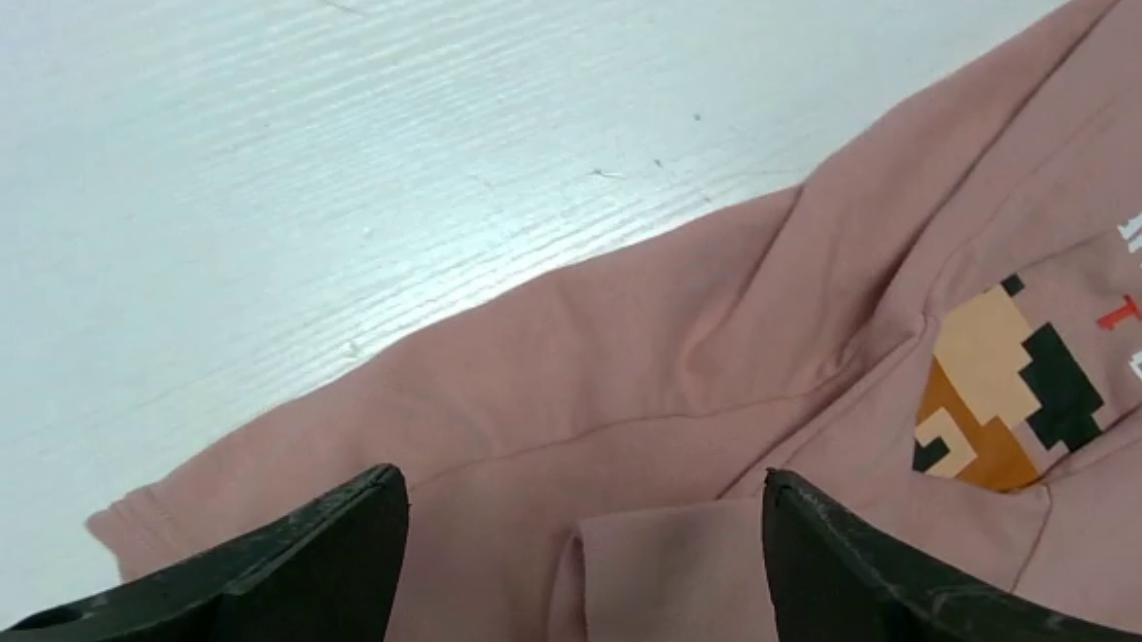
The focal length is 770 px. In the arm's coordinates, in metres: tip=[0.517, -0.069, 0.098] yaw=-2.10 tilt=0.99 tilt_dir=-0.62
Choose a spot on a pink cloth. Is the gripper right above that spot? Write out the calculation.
Pink cloth: pixel (586, 430)
Going straight down, the gripper lands at: (557, 483)
Gap right in the picture ≈ 0.008 m
Gap up in the picture ≈ 0.015 m
Picture right, in the arm's axes = (cos(yaw), sin(yaw)) = (cos(-2.10), sin(-2.10)) = (-0.505, -0.863)
Picture up, in the arm's axes = (-sin(yaw), cos(yaw)) = (0.863, -0.505)
Move = gap right × picture right + gap up × picture up = 0.008 × (-0.505, -0.863) + 0.015 × (0.863, -0.505) = (0.009, -0.014) m
Goal = tip + move = (0.517, -0.069) + (0.009, -0.014) = (0.526, -0.083) m
Distance to move = √(0.009² + (-0.014)²) = 0.017 m
Lined up (within 0.02 m)? 0.017 < 0.02, so yes
